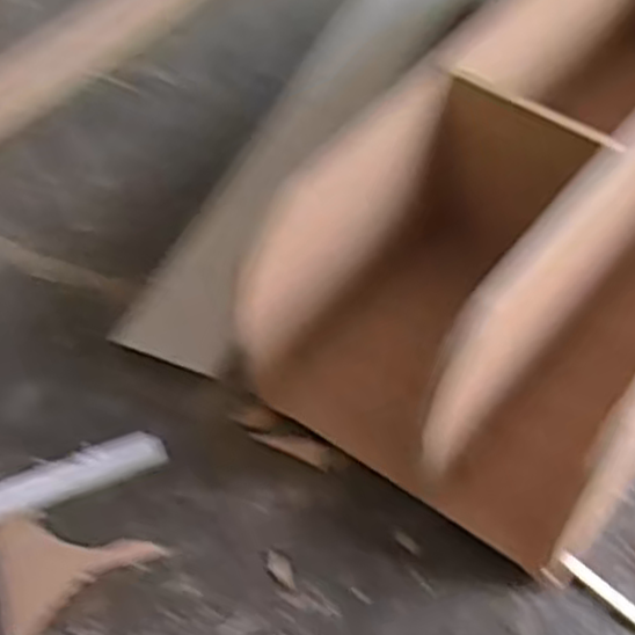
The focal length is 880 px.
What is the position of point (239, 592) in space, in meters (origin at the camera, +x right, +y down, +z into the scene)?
(-0.137, 0.476, 1.478)

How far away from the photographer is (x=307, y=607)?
1446 millimetres

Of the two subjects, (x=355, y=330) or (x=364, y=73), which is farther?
(x=364, y=73)

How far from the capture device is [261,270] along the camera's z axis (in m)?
1.67

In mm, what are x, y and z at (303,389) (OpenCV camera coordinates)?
(-25, 138, 1635)

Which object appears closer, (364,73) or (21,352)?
(21,352)

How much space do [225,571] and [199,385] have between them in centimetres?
39.0

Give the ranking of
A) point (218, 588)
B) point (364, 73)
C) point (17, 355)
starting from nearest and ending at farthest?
point (218, 588) < point (17, 355) < point (364, 73)

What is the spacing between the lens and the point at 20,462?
165.9 cm

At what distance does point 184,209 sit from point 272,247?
0.67 metres

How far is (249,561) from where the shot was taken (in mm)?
1511

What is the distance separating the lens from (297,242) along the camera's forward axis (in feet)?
5.51

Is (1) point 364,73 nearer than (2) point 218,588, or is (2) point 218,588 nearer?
(2) point 218,588

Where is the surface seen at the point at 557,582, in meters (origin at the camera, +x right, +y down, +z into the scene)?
(0.416, 0.457, 1.438)

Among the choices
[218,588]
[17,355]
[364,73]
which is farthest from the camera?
[364,73]

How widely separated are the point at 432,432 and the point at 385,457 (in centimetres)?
11.7

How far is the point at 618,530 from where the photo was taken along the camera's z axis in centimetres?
149.7

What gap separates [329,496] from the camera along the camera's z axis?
5.174 ft

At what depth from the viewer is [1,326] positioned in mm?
1830

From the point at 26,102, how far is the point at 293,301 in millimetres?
1093

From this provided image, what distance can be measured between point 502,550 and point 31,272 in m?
1.13

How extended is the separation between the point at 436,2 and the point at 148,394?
1131mm

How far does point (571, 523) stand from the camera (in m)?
1.49
